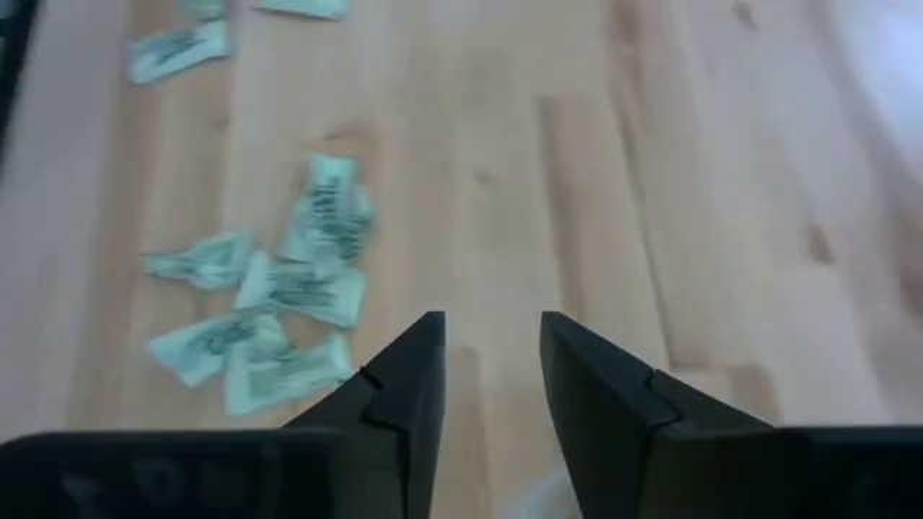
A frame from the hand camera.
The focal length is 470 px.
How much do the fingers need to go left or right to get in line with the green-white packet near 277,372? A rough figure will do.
Left 10 cm

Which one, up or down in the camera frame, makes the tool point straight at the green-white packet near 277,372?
Down

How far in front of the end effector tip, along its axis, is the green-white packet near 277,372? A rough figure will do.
Approximately 9 cm

